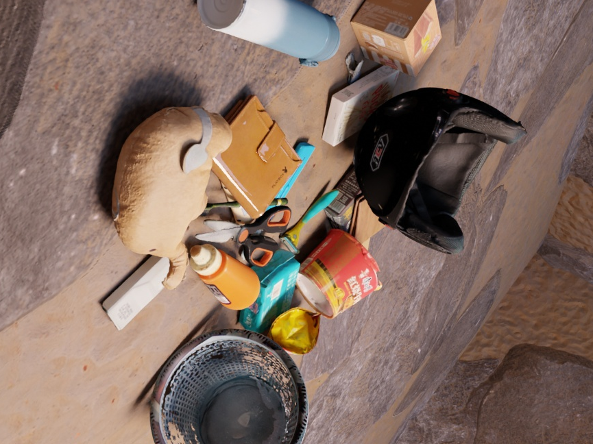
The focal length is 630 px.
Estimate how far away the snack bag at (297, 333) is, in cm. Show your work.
Opposite edges: (271, 324), (316, 342)
Actual span ~ 8.4 cm
Span in pixels = sqrt((316 - 271)**2 + (342 - 324)**2) = 48 px
Depth = focal length * actual span / span in pixels = 630 * 8.4 / 48 = 110.2 cm
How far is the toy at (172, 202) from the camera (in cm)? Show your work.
Opposite edges: (223, 116), (164, 286)
Actual span ~ 19.9 cm
Span in pixels = sqrt((223 - 164)**2 + (286 - 116)**2) = 180 px
Depth = focal length * actual span / span in pixels = 630 * 19.9 / 180 = 69.7 cm
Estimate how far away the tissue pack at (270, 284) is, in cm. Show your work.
Opposite edges: (281, 248), (258, 332)
Actual span ~ 14.2 cm
Span in pixels = sqrt((281 - 258)**2 + (332 - 248)**2) = 87 px
Depth = focal length * actual span / span in pixels = 630 * 14.2 / 87 = 102.8 cm
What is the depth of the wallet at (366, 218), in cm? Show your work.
Opposite edges: (356, 199), (384, 227)
Actual span ~ 7.1 cm
Span in pixels = sqrt((384 - 356)**2 + (227 - 199)**2) = 40 px
Depth = focal length * actual span / span in pixels = 630 * 7.1 / 40 = 111.8 cm
